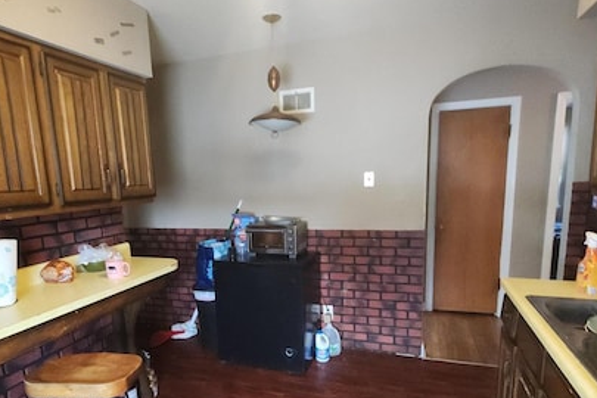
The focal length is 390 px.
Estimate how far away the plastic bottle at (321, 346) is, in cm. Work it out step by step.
Edges: (321, 329), (322, 363)
Physical size ~ 25.9 cm
Apparent size = sqrt((322 - 321)**2 + (363 - 329)**2) = 34 px
Depth = focal length * physical size / apparent size = 390 * 25.9 / 34 = 297.1 cm
